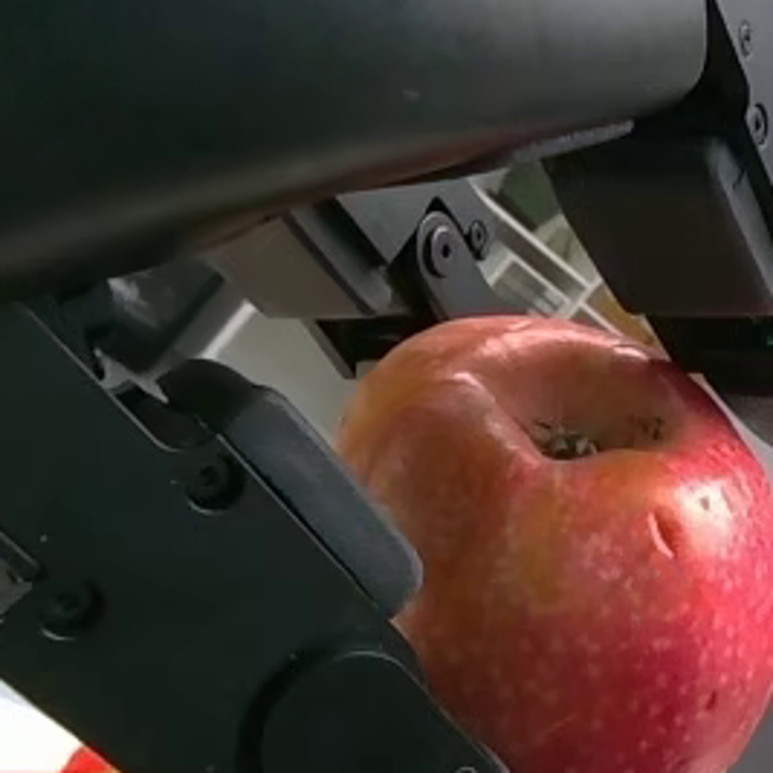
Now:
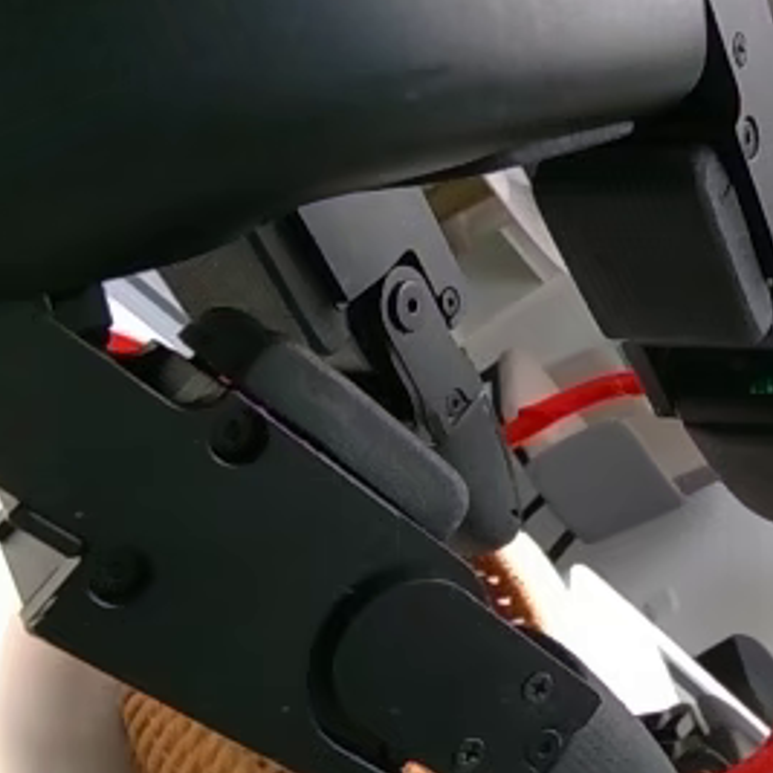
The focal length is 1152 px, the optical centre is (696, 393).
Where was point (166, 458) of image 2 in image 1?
on the gripper
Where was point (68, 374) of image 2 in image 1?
on the gripper
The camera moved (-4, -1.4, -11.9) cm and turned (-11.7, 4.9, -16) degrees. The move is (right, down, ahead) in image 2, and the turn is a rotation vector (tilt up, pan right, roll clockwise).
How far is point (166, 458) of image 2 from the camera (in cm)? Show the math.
Match in image 1: it moves with the camera, so can't triangulate
Estimated depth ≈ 8.7 cm
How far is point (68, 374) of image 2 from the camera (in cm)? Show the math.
Match in image 1: it moves with the camera, so can't triangulate
Estimated depth ≈ 8.1 cm
